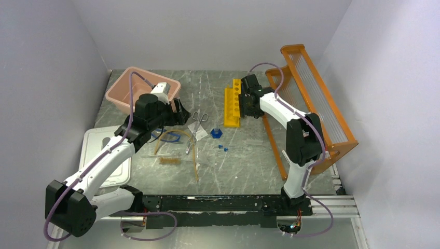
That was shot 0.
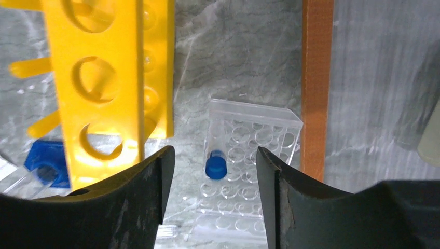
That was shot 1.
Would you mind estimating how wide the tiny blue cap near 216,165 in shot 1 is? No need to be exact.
12 mm
